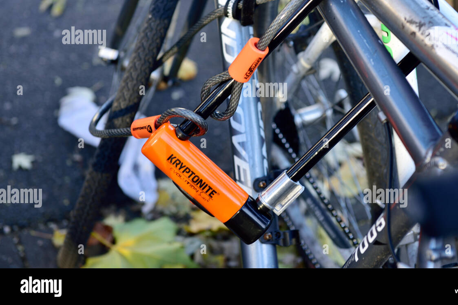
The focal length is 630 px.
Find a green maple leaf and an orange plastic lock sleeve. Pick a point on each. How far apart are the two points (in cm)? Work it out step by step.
Green maple leaf: at (143, 246), depth ≈ 113.1 cm
Orange plastic lock sleeve: at (194, 173), depth ≈ 67.7 cm
Gap in the image plane ≈ 22.8 cm
Depth gap = 113.1 − 67.7 = 45.4 cm
Straight-line distance = √(gap in the image plane² + depth gap²) = √(22.8² + 45.4²) = 50.8 cm
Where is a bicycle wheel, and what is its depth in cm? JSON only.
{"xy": [129, 92], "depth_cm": 91.2}
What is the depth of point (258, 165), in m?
0.795
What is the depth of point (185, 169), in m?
0.676
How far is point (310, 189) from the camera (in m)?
1.057
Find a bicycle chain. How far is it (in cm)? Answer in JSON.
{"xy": [317, 190], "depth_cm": 101.2}
